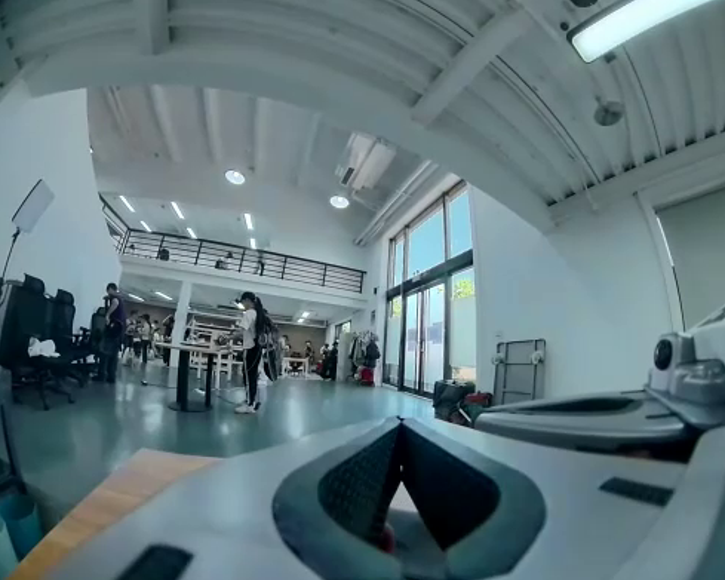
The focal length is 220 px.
1. Find the hall and give the pixel.
(246, 355)
